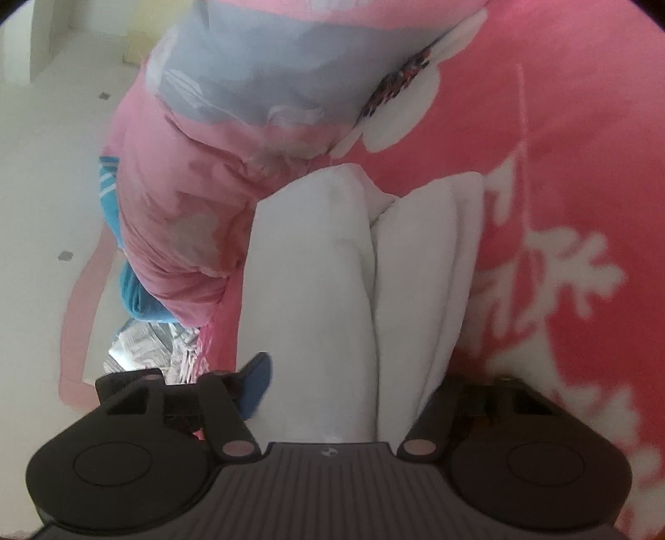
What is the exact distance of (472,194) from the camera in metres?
0.105

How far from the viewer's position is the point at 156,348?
76.2 cm

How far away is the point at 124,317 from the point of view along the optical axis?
44.51 inches

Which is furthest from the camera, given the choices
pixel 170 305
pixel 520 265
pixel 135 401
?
pixel 170 305

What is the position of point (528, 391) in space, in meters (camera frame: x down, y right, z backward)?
(0.030, 0.057, -0.072)

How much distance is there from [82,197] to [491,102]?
1740 millimetres

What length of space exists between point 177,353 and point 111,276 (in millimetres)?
748

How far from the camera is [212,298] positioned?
1.997 ft

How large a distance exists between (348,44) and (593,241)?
208 mm

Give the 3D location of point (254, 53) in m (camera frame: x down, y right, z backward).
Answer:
(-0.178, -0.058, -0.184)

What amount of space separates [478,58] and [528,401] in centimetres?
19.7

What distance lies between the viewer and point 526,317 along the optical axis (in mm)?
95

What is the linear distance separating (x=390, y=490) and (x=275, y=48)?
0.845 ft

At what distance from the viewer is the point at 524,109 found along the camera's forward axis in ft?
0.363

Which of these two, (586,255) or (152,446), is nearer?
(152,446)

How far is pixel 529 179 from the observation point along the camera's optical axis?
0.343 ft

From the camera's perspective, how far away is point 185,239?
1.443 ft

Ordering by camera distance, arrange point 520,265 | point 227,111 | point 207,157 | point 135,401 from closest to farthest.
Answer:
point 135,401
point 520,265
point 227,111
point 207,157

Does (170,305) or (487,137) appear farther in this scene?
(170,305)

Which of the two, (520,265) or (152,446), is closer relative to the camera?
(152,446)

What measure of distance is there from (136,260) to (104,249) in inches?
40.13

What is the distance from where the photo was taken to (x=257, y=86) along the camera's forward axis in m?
0.222

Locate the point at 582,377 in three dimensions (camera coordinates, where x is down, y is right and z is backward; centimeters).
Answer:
(2.9, 8.0, -7.1)
